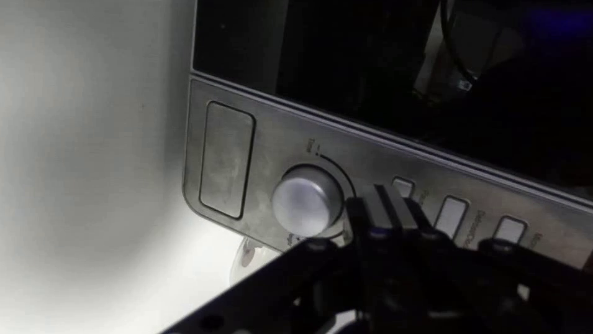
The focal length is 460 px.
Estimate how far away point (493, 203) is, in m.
0.17
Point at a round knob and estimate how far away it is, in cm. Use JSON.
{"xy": [307, 194], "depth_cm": 20.0}
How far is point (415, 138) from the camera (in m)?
0.18
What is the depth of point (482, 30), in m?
0.16
